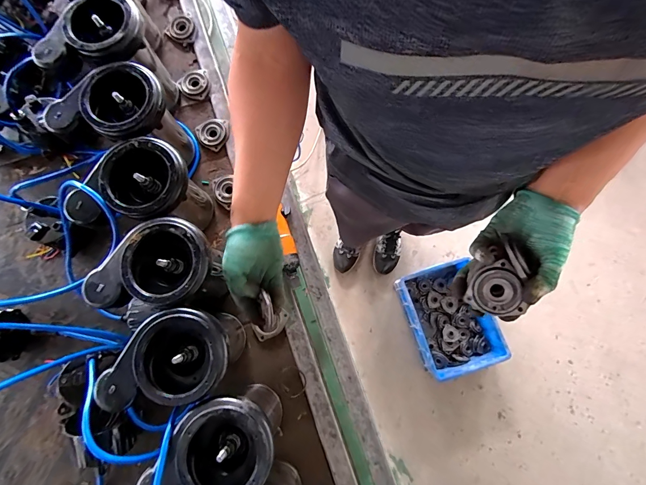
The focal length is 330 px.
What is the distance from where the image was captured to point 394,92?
0.26 metres

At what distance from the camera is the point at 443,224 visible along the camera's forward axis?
1.672 ft

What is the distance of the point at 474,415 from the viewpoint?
1.28 metres

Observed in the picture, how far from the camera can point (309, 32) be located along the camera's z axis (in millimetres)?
245

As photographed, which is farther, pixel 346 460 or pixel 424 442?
pixel 424 442

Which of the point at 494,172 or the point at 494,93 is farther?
the point at 494,172

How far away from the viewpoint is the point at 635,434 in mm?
1248

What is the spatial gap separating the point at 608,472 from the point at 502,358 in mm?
614

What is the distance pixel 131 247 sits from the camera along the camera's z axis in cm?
44.0

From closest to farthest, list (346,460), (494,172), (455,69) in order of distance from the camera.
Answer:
(455,69), (494,172), (346,460)

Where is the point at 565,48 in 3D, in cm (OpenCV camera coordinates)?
(15.2, -12.2, 20.6)

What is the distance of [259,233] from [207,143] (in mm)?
291

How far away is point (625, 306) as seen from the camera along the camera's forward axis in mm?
1356

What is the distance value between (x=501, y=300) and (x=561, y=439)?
1296 millimetres

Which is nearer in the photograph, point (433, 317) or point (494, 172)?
point (494, 172)

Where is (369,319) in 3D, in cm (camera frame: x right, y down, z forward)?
(19.0, 31.5, 134.6)

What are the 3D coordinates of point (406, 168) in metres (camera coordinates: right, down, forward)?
(0.097, -0.087, 0.384)

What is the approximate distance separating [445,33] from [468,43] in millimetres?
17

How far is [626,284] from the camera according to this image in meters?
1.38

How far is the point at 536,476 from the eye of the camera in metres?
1.23

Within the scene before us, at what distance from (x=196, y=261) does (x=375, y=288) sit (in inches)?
40.70

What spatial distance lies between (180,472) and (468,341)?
1169 millimetres

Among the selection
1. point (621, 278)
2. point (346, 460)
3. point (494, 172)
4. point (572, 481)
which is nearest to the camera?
point (494, 172)
